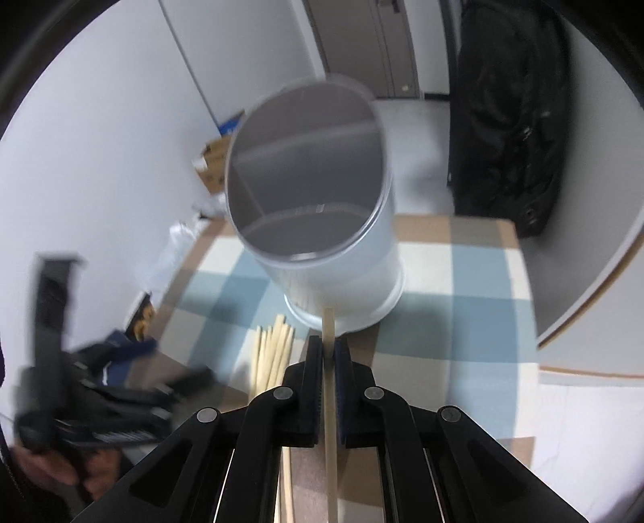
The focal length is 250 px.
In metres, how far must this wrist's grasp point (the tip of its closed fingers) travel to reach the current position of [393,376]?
0.08

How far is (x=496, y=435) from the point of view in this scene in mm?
128

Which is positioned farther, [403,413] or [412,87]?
[412,87]

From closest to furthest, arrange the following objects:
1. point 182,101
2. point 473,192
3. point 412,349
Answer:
point 412,349
point 473,192
point 182,101

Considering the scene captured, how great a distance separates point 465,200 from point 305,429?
15.97 inches

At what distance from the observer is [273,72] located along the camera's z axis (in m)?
1.28

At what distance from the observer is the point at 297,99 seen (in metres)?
0.15

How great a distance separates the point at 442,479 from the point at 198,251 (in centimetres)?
38.6

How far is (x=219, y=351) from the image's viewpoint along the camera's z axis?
233 mm

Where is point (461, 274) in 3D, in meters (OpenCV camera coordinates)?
(0.129, -0.005, 0.217)

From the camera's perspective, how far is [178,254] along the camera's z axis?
0.83 meters

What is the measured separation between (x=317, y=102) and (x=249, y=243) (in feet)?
0.38

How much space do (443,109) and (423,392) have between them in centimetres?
215.5

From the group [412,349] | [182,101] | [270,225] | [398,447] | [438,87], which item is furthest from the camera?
[438,87]

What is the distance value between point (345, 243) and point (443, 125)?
1.73m

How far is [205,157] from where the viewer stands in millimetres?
897

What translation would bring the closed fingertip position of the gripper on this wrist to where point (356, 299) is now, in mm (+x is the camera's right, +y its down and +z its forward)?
(19, -22, 48)

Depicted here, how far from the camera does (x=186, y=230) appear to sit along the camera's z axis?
3.037 ft

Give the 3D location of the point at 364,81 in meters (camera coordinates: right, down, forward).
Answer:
(0.336, -1.858, 1.758)

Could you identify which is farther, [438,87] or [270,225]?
[438,87]

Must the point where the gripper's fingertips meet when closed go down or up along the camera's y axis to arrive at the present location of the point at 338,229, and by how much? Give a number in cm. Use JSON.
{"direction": "up", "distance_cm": 6.5}

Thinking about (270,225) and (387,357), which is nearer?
(270,225)

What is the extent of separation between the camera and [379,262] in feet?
0.52

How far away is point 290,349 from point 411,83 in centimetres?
242.5

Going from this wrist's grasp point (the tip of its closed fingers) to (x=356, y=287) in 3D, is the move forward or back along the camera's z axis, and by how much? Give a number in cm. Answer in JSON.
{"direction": "forward", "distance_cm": 3.5}

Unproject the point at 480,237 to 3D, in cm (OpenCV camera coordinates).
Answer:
(16.7, -4.7, 23.5)

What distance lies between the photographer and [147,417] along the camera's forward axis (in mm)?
97
